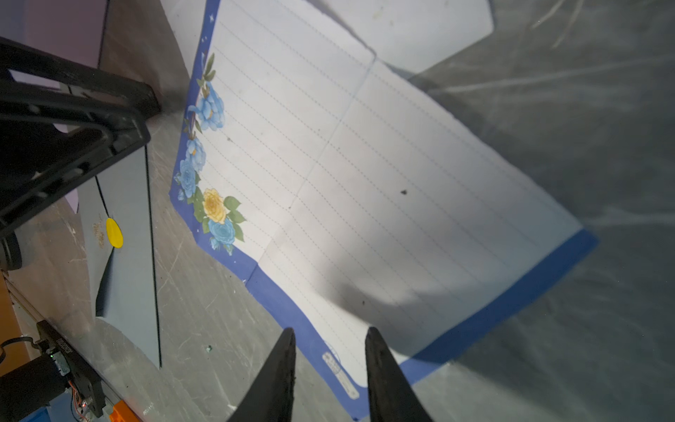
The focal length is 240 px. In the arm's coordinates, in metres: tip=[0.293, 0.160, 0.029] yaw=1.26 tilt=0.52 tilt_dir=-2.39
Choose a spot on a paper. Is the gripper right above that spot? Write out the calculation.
Paper: at (369, 220)
Spot straight below the gripper: (350, 312)
Error right in the image: about 0.007 m
Error up in the image: about 0.043 m
Image right, in the arm's axes = (cos(yaw), sin(yaw)) = (cos(1.26), sin(1.26)) = (0.306, 0.952)
Image up, in the arm's axes = (-sin(yaw), cos(yaw)) = (-0.952, 0.306)
Move = error right * image right + error up * image up = 0.007 * (0.306, 0.952) + 0.043 * (-0.952, 0.306) = (-0.039, 0.020) m
Goal = tip + move = (0.293, 0.160) + (-0.039, 0.020) = (0.254, 0.180) m
Distance to move = sqrt((-0.039)^2 + 0.020^2) = 0.044 m
Lined up (within 0.02 m)? 0.044 >= 0.02, so no
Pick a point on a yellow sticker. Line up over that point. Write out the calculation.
Yellow sticker: at (113, 230)
Spot straight below the gripper: (350, 312)
Error right in the image: about -0.221 m
Error up in the image: about 0.005 m
Image right, in the arm's axes = (cos(yaw), sin(yaw)) = (cos(1.26), sin(1.26)) = (0.306, 0.952)
Image up, in the arm's axes = (-sin(yaw), cos(yaw)) = (-0.952, 0.306)
Move = error right * image right + error up * image up = -0.221 * (0.306, 0.952) + 0.005 * (-0.952, 0.306) = (-0.072, -0.209) m
Goal = tip + move = (0.293, 0.160) + (-0.072, -0.209) = (0.221, -0.049) m
Distance to move = sqrt((-0.072)^2 + (-0.209)^2) = 0.221 m
Lined up already (within 0.02 m)? 0.221 >= 0.02, so no
